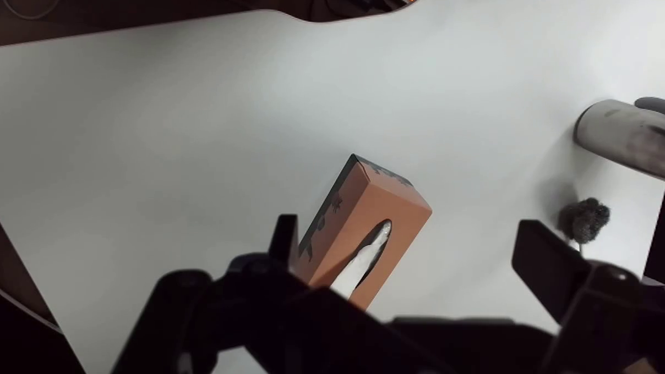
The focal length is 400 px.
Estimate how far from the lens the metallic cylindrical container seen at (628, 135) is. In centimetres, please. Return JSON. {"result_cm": 63.5}
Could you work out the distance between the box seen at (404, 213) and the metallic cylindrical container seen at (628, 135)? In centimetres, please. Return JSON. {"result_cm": 37.9}
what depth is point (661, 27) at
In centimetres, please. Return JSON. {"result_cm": 68.0}
